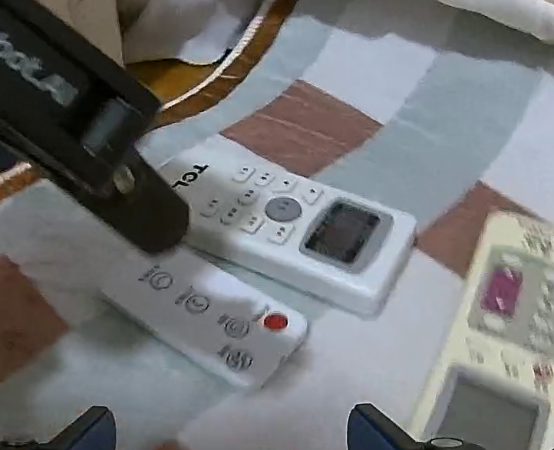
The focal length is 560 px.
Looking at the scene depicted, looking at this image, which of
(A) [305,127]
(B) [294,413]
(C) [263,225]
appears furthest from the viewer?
(A) [305,127]

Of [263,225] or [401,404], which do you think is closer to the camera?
[401,404]

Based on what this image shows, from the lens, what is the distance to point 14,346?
212 mm

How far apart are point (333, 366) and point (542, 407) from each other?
0.080 metres

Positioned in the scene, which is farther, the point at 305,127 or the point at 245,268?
the point at 305,127

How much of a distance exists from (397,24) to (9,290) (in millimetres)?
266

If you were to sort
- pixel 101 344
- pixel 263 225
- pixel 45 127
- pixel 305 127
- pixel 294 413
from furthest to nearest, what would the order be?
pixel 305 127
pixel 263 225
pixel 101 344
pixel 294 413
pixel 45 127

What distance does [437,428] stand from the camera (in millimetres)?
174

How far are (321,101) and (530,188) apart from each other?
132mm

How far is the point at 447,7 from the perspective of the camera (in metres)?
0.315

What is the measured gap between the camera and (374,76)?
1.111ft

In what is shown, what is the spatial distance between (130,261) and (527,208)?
199 millimetres

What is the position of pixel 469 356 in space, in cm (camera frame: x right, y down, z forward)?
(7.0, 4.6, 19.4)

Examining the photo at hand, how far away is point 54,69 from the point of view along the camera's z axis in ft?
0.291

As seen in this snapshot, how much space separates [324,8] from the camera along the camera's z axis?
35.3 cm

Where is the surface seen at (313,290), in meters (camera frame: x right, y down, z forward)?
(0.015, 0.026, 0.230)

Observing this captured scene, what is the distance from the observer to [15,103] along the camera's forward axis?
87 mm

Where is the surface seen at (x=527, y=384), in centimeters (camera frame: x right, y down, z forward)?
(9.0, 5.4, 18.5)

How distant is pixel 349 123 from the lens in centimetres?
32.8

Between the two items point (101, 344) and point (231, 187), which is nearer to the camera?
point (101, 344)

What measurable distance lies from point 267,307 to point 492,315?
0.289 ft

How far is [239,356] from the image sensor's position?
0.206m

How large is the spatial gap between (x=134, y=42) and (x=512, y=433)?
0.345 metres
